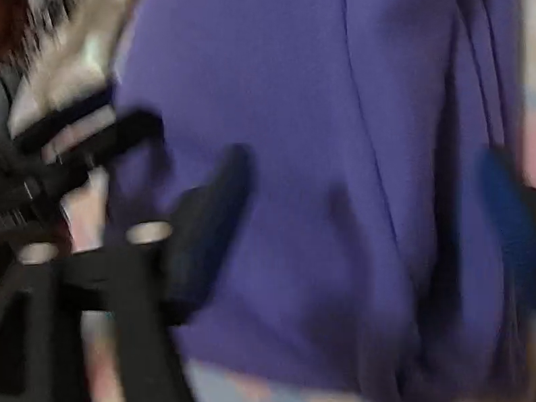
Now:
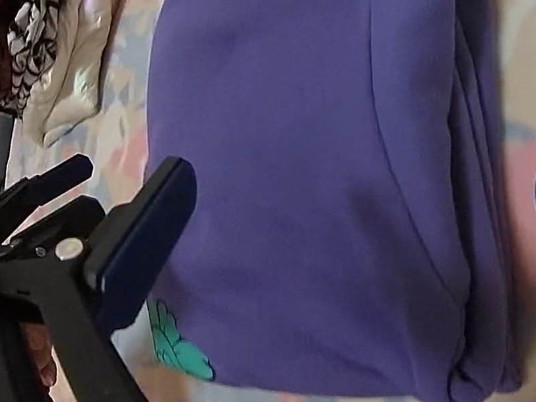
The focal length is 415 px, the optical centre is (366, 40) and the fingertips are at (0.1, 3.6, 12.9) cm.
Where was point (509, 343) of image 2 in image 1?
[515, 334]
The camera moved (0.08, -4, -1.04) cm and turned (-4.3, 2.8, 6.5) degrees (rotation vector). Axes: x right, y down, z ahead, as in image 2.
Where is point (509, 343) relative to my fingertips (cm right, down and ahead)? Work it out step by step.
In image 1: (515, 334)
Lens distortion: too large to triangulate
Estimated depth ≈ 14.6 cm
Right of the camera ≈ 6.6 cm
Down from the camera ≈ 14.0 cm
From the fingertips = (right, down, depth) − fingertips = (6.6, 14.0, 14.6) − (0.1, 3.6, 12.9) = (6.5, 10.4, 1.7) cm
Between the fingers? no
